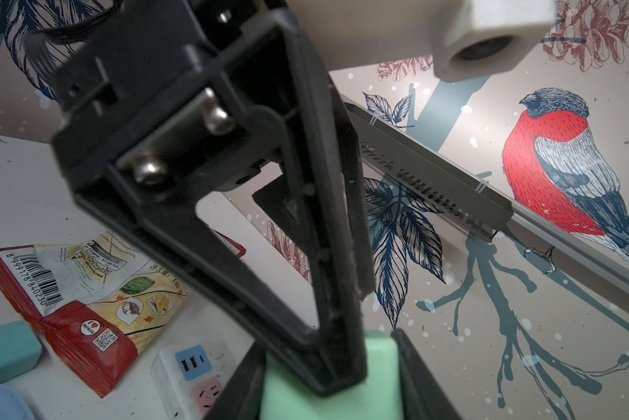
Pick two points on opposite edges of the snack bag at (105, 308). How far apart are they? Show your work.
True span ≈ 16.9 cm
Edges: (34, 245), (147, 344)
Apparent span = √((147 − 34)² + (344 − 245)²) = 150 px
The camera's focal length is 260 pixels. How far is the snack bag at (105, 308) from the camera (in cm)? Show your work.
Depth = focal length × true span / apparent span = 260 × 16.9 / 150 = 29.3 cm
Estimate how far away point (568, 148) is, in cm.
52.9
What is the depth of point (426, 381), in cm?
6.8
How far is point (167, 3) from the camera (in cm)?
5.8
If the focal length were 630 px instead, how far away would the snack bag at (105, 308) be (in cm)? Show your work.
Depth = focal length × true span / apparent span = 630 × 16.9 / 150 = 71.0 cm
